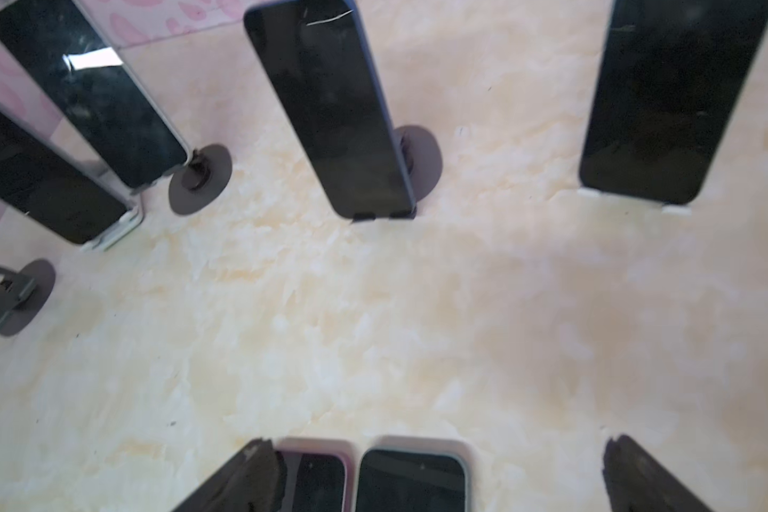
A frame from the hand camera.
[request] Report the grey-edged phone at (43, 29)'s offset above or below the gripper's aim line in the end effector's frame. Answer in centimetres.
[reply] 10.8 centimetres up
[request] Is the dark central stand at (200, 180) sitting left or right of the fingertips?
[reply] left
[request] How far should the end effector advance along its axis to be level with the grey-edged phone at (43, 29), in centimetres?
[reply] 26.8 centimetres
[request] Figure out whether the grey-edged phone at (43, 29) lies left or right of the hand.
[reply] left
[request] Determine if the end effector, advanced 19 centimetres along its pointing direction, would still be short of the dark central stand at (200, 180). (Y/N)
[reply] Y
